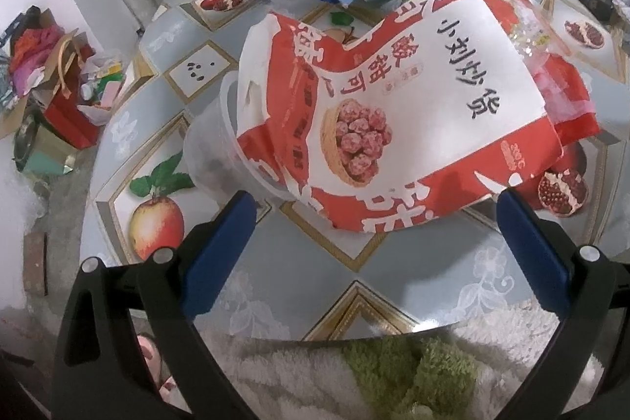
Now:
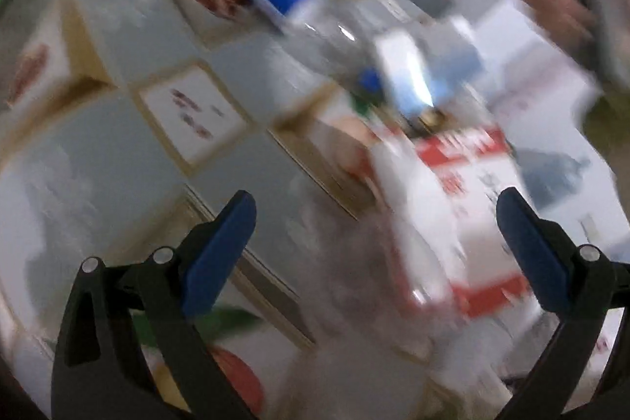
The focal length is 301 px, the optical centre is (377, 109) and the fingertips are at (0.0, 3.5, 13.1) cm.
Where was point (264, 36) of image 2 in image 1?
[257, 7]
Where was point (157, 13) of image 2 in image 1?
[183, 29]
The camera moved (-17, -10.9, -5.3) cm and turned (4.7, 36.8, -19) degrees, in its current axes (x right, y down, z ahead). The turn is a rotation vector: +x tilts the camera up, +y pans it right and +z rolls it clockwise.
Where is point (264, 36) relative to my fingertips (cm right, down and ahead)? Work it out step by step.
In image 1: (257, 7)
Lens distortion: large, but it has little effect on this depth
With the camera's turn undone = (257, 7) rotated by (-4.7, -36.8, 19) degrees = (-7, -119)
Disparity in x = -7 − 264 = -271 px
Pixels from centre = -7 − 377 = -384 px
Depth = (focal length × move right − pixels from centre × move ahead) / disparity = (301 × (-17) − (-384) × (-5.3)) / (-271) = (-5117 − 2035.2) / (-271) = -7152.2 / (-271) = 26.4 cm
Right of the camera ≈ -10.7 cm
Down from the camera ≈ -6.9 cm
Offset = (right, down, depth) − fingertips = (-10.7, -6.9, 26.4) − (0.0, 3.5, 13.1) = (-10.7, -10.4, 13.3) cm
Would the fingertips close on that exact spot? no
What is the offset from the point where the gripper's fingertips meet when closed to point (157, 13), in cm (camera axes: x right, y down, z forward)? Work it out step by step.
In image 1: (183, 29)
Lens distortion: too large to triangulate
Depth by eye ≈ 18.1 cm
Right of the camera ≈ -17.4 cm
Down from the camera ≈ -7.6 cm
Offset = (right, down, depth) − fingertips = (-17.4, -7.6, 18.1) − (0.0, 3.5, 13.1) = (-17.4, -11.1, 5.0) cm
Would the fingertips close on that exact spot? no
